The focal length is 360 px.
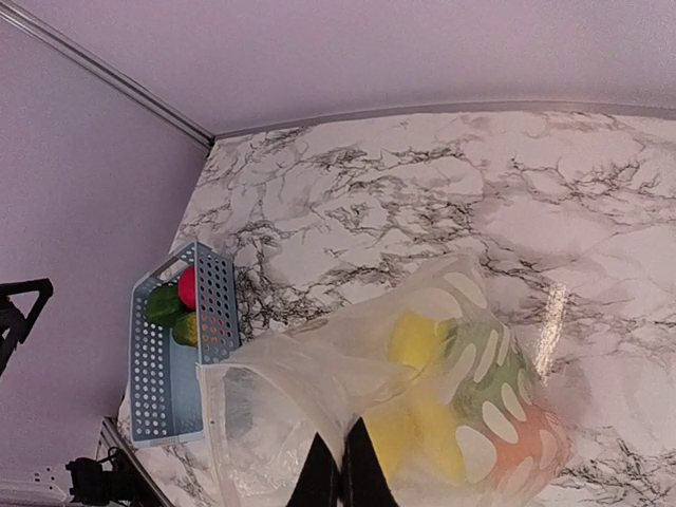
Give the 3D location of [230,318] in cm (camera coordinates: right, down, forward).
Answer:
(-14.4, 9.9, 51.6)

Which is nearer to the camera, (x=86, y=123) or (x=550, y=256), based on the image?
(x=550, y=256)

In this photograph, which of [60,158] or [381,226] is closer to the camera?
[381,226]

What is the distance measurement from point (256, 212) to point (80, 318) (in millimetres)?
472

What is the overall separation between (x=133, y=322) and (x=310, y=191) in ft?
1.262

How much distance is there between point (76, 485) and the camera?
17.09 inches

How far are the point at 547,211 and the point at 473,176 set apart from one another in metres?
0.097

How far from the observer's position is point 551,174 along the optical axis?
13.14 inches

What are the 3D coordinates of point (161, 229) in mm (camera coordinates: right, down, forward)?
(-396, -49, 796)

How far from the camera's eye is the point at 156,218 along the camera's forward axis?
0.784 meters

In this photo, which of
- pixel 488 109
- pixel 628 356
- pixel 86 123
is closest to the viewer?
pixel 628 356

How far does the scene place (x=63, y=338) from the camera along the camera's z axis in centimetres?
62.6

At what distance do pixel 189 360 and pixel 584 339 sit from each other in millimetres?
562

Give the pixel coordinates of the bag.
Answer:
(444, 359)

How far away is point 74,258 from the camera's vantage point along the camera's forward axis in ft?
2.096

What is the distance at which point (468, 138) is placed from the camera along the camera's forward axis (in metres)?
0.410

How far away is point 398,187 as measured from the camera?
1.466ft

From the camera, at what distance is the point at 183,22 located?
448mm
